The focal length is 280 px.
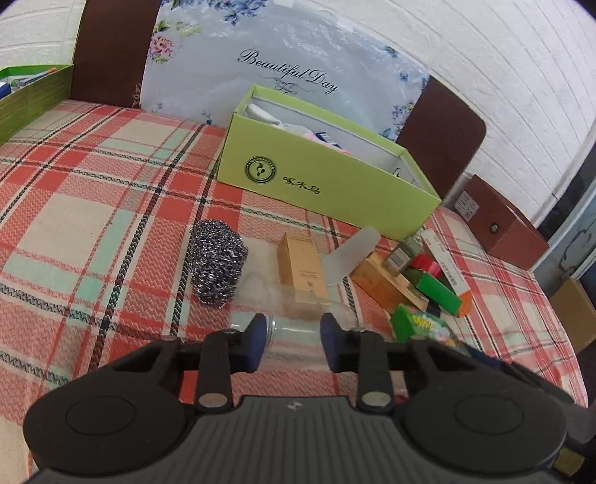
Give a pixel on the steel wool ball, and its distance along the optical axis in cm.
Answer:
(216, 262), 19.0 cm

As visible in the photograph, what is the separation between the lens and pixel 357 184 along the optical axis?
309mm

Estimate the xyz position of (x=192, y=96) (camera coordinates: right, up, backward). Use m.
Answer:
(-0.173, 0.262, -0.392)

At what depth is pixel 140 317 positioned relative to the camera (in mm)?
169

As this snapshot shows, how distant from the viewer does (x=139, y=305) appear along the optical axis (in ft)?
0.570

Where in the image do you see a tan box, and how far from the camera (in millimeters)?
(302, 268), 233 millimeters

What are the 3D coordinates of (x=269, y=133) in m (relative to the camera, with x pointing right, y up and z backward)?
(-0.026, 0.121, -0.265)

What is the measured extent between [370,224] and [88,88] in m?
0.544

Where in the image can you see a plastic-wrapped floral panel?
(283, 59)

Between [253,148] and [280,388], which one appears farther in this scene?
[253,148]

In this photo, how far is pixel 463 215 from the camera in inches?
23.01

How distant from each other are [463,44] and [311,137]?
16.29 inches

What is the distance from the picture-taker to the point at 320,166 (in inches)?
11.52

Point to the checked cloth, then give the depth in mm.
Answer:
(93, 209), 209 mm

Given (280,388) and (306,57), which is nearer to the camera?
(280,388)

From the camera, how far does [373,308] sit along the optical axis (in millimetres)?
264

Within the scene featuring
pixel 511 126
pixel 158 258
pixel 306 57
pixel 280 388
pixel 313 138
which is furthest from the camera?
pixel 511 126

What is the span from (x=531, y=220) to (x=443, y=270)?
0.800m

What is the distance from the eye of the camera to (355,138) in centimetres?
41.5

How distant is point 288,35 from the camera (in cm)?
33.8

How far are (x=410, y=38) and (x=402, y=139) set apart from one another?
0.209 m
